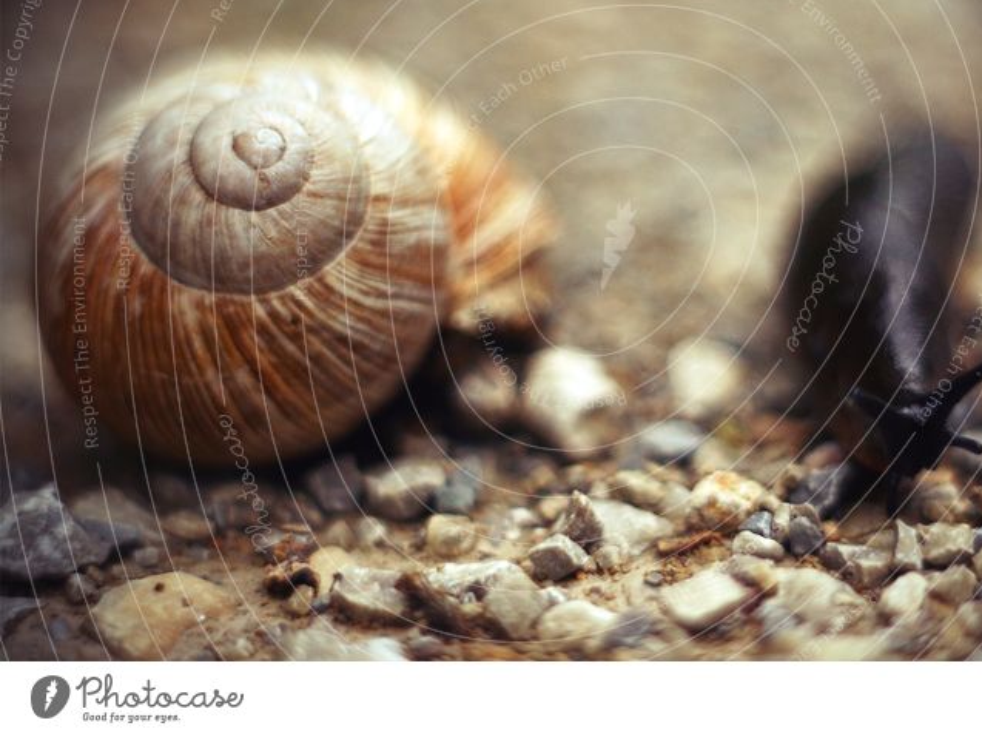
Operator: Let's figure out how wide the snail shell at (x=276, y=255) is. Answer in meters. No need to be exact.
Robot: ~0.04 m.
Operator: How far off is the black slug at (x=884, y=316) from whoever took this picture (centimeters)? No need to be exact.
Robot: ~14 cm.
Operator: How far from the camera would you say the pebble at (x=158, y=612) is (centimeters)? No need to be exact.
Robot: ~13 cm.
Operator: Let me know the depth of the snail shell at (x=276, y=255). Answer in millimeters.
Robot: ~130 mm.
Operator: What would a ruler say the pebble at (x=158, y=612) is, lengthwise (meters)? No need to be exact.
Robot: ~0.01 m.
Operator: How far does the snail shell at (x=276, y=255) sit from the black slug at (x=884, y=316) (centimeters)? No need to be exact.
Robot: ~5 cm.
